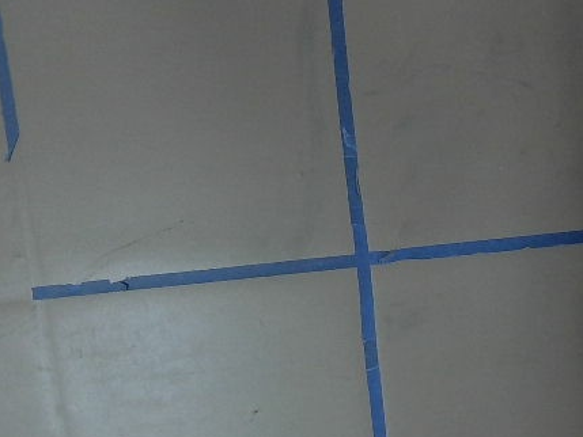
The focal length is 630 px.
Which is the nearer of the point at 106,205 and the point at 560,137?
the point at 560,137

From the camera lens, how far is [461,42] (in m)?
0.449

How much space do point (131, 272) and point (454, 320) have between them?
0.805 ft

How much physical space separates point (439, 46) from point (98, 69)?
0.801 ft

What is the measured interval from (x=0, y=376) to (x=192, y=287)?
166mm

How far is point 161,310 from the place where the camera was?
484 mm

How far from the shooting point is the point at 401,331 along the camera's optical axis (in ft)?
1.536

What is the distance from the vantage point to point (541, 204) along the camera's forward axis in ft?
1.480

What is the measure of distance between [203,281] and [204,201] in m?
0.060

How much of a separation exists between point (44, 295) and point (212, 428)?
162 mm

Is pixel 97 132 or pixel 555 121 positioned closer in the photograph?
pixel 555 121

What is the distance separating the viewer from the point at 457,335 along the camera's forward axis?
0.465 metres

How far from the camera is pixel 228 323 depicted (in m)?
0.480

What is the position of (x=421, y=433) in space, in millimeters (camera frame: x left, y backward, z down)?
(-100, -473, 166)

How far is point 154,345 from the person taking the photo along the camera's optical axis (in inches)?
19.18

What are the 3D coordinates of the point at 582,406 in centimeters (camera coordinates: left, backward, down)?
(-22.3, -45.9, 14.4)

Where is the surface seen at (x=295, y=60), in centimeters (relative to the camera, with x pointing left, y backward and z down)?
(-0.3, -46.1, -11.3)

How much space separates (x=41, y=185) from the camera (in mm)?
485

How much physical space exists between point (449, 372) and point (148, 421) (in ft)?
0.770

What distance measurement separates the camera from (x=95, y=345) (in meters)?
0.491

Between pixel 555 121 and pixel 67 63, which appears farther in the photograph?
pixel 67 63
